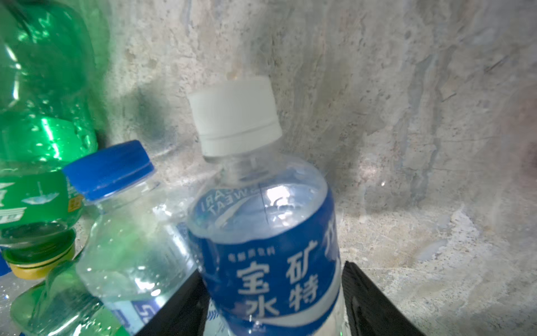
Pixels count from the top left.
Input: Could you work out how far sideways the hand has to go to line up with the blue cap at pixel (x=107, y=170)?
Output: Left by 7.9 cm.
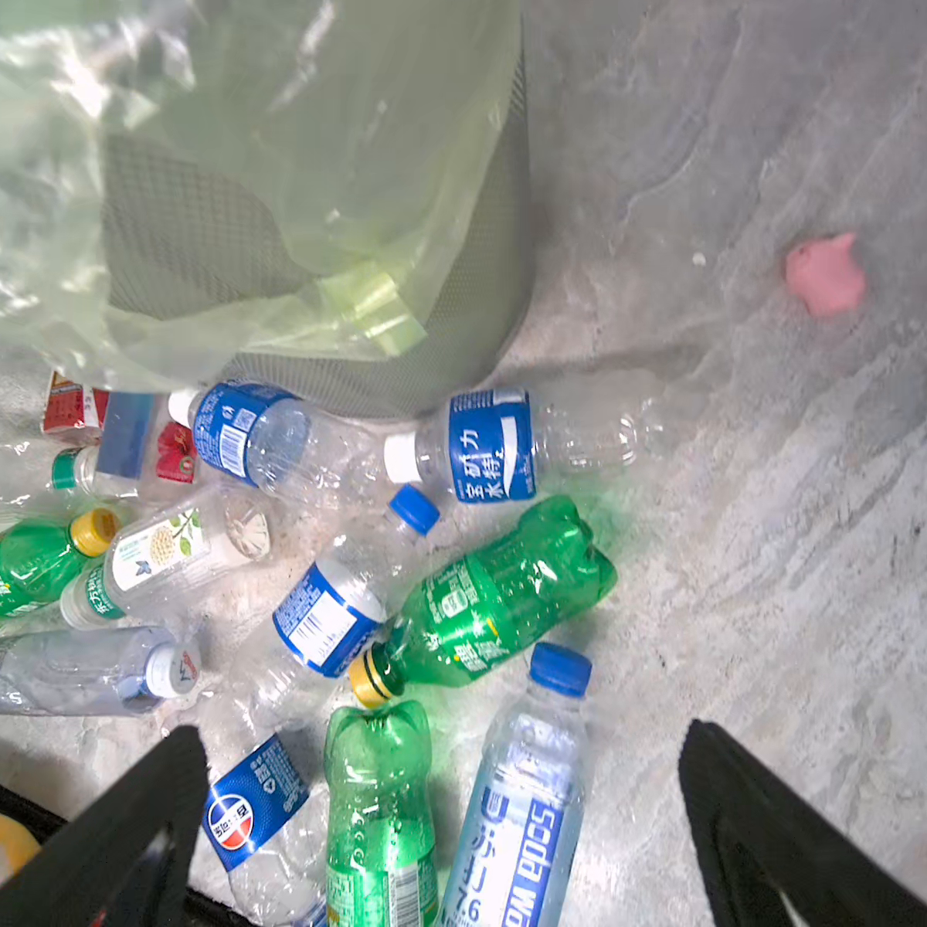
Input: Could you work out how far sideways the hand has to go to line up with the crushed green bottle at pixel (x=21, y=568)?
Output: Left by 29.7 cm.
